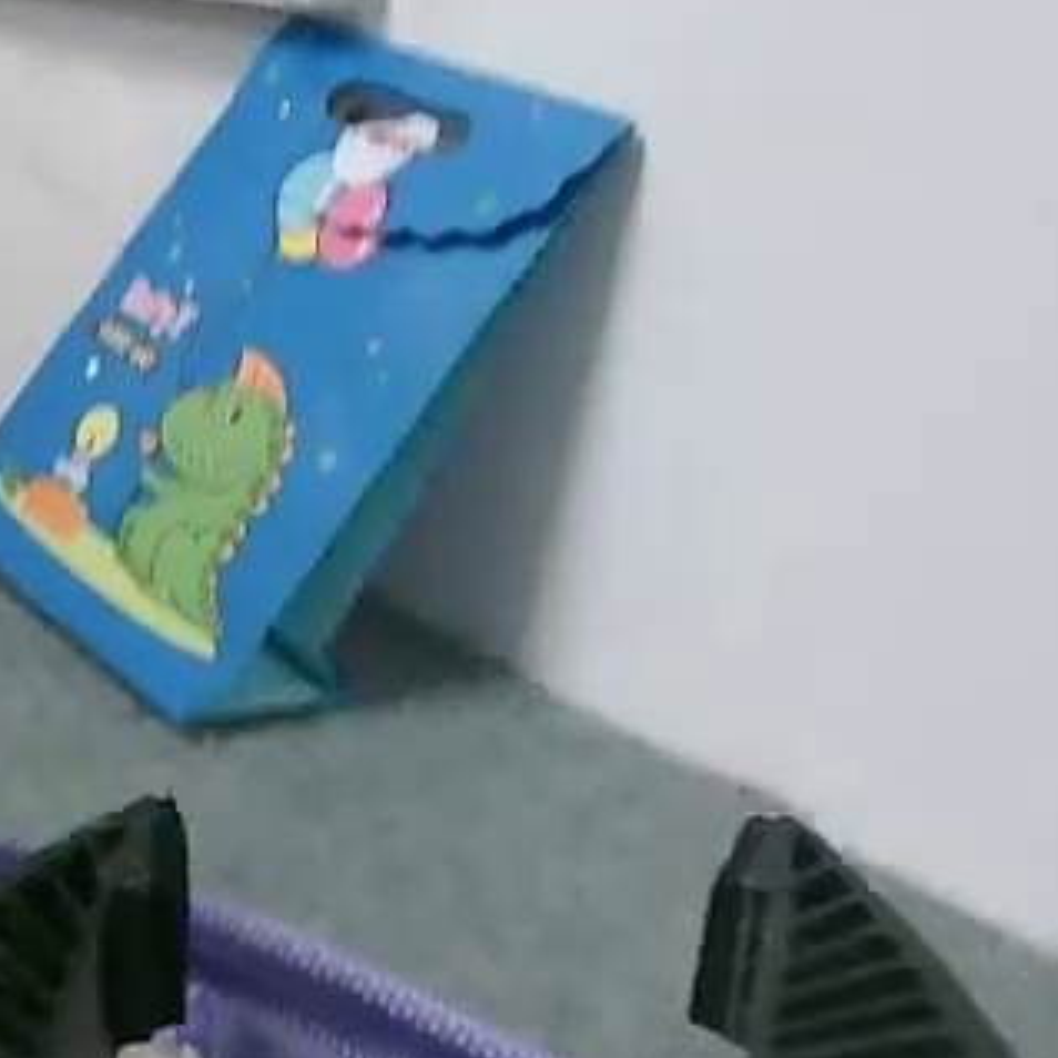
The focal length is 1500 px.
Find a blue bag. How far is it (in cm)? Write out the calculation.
Location: (284, 377)
Endpoints: (100, 659), (434, 61)
Span in the image = sqrt((434 - 100)**2 + (659 - 61)**2) = 685 px
Physical span ~ 25.2 cm
Distance from the camera = focal length * physical span / span in the image = 1500 * 25.2 / 685 = 55.2 cm
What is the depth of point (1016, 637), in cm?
44.4
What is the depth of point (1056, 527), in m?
0.431
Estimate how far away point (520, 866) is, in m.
0.460
